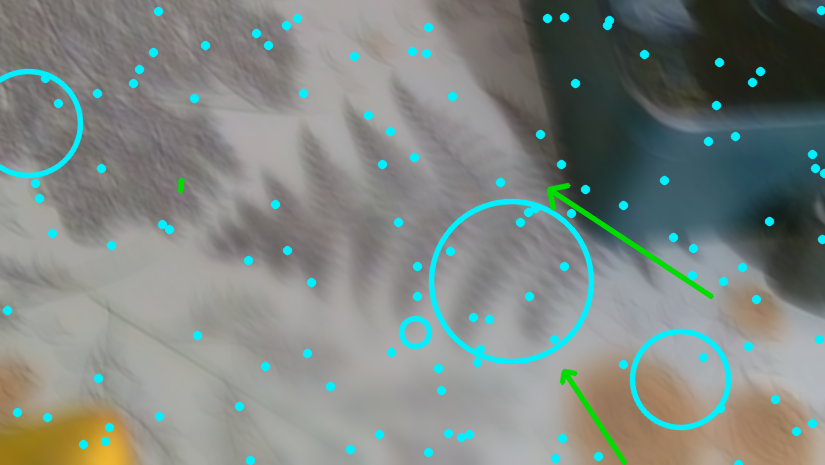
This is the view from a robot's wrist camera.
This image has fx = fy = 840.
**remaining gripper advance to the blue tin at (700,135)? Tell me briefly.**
Roughly 13.3cm.

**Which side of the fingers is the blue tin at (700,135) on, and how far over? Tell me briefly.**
Just about 4.2cm to the right.

